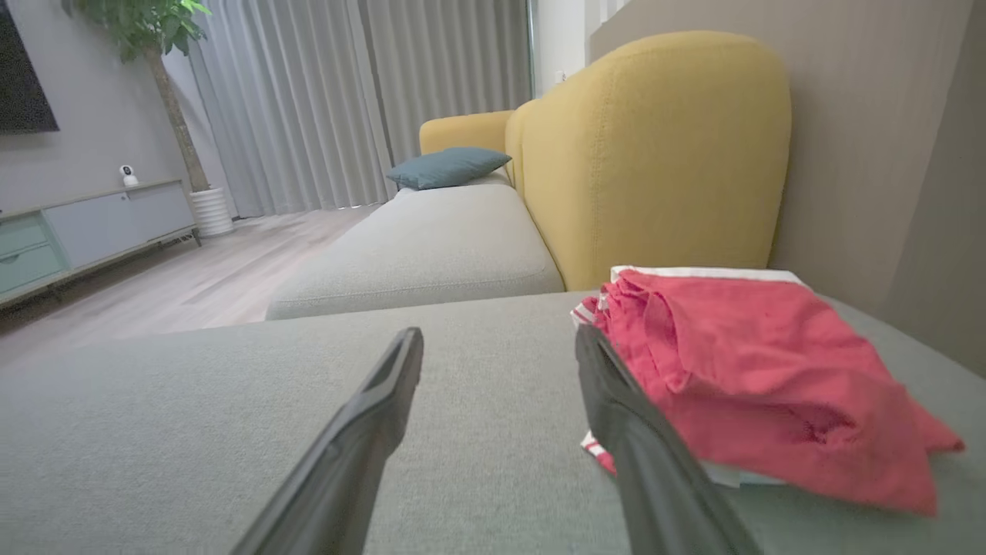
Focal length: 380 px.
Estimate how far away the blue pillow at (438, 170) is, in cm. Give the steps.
Physical size ≈ 53.2 cm
Edge pixels: (397, 182), (503, 153)
Size in the image = sqrt((503 - 397)^2 + (182 - 153)^2) = 110 px
Distance = focal length * physical size / size in the image = 380 * 53.2 / 110 = 183.8 cm
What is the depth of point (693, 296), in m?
0.268
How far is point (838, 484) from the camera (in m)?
0.173
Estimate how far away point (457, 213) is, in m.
1.054
